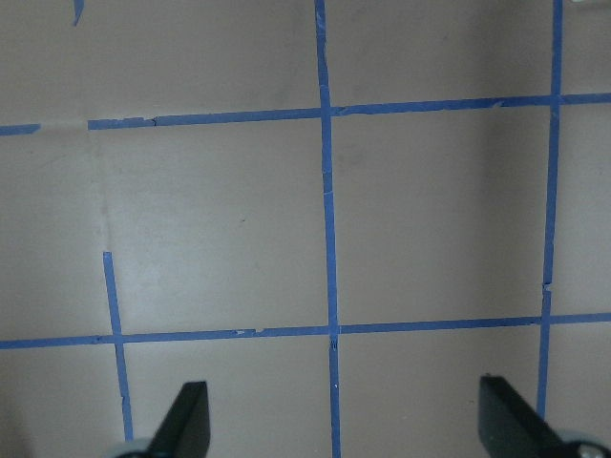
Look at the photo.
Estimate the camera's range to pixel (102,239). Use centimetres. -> The depth is 48.7 cm.
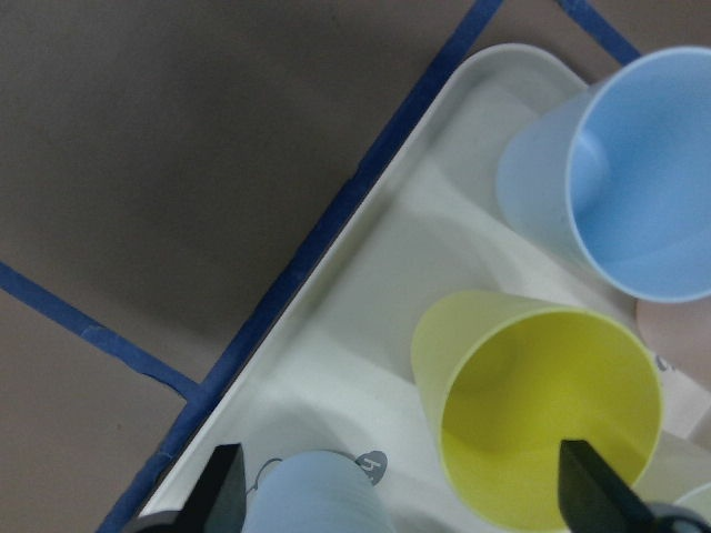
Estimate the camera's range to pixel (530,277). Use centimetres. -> The depth is 23.8 cm.
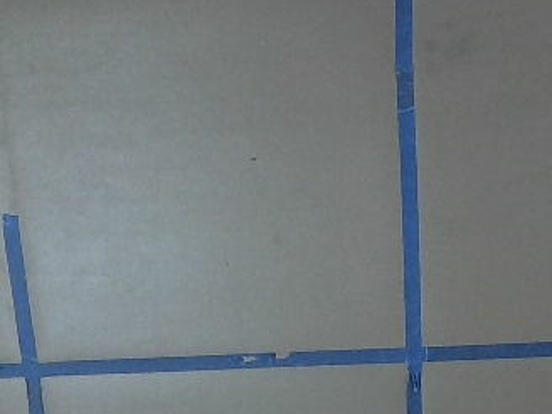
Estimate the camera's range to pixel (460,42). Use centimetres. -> The depth is 44.9 cm.
